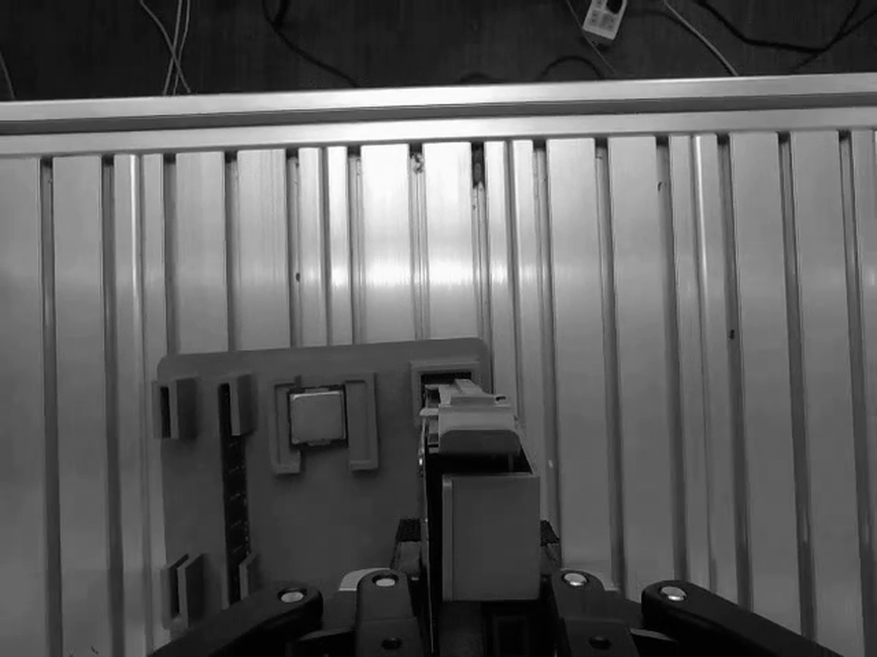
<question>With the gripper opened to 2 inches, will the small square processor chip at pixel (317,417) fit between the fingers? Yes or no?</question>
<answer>yes</answer>
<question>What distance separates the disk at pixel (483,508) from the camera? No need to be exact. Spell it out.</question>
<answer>four inches</answer>
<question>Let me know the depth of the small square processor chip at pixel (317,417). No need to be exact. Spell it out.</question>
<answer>thirteen inches</answer>
